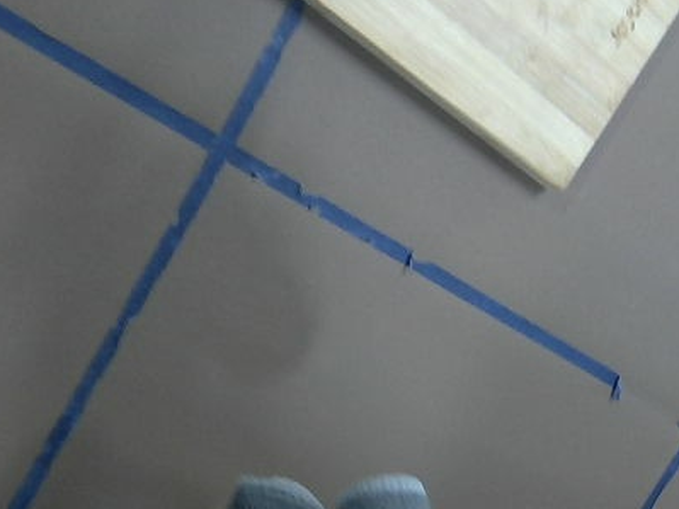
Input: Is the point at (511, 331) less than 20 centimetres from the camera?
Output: No
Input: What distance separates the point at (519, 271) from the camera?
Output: 48.6 centimetres
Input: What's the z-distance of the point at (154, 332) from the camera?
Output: 42.8 centimetres
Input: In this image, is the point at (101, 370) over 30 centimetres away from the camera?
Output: Yes
